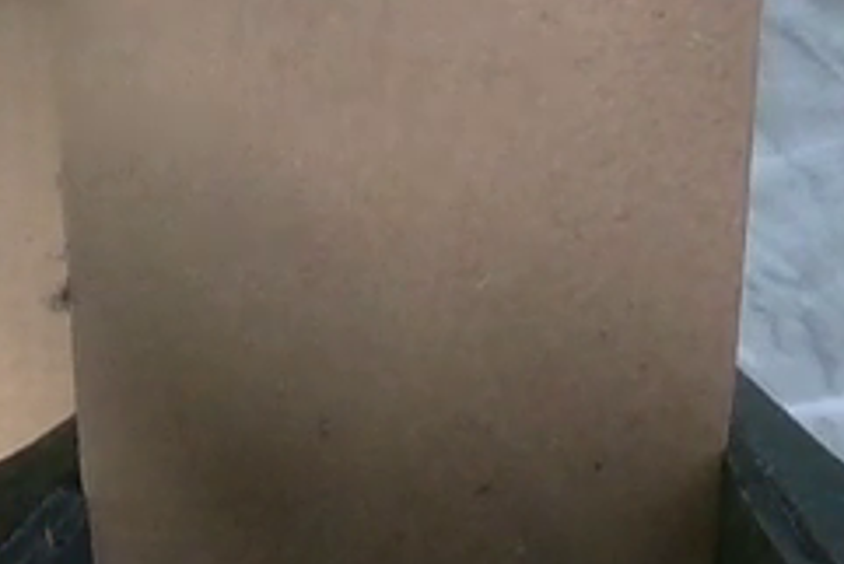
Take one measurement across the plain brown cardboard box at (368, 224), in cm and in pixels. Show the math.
Real size ≈ 4.8 cm
Opposite edges: (68, 224), (740, 224)
Apparent size = 740 − 68 = 672 px
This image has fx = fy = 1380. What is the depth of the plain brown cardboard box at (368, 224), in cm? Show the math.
Distance from the camera = focal length × real size ÷ apparent size = 1380 × 4.8 ÷ 672 = 9.9 cm
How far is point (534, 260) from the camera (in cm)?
10.0
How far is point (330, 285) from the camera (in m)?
0.098
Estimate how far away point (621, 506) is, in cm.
10.7
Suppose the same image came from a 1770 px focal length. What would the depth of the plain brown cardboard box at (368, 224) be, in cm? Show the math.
Distance from the camera = focal length × real size ÷ apparent size = 1770 × 4.8 ÷ 672 = 12.6 cm
